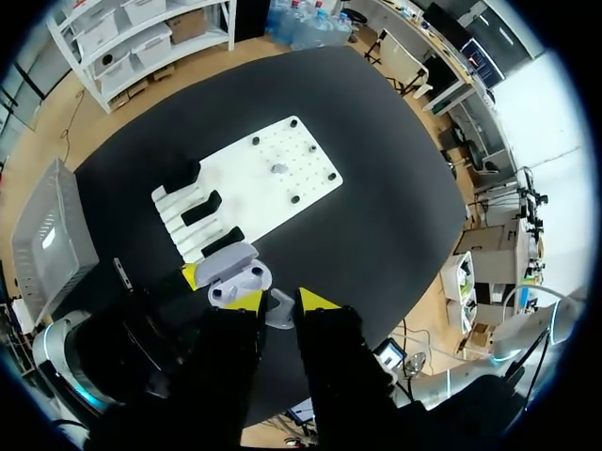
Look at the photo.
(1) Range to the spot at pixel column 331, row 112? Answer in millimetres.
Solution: 369 millimetres
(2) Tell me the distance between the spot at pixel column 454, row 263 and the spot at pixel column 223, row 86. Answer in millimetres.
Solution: 1749 millimetres
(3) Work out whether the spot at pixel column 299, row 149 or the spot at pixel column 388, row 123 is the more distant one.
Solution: the spot at pixel column 388, row 123
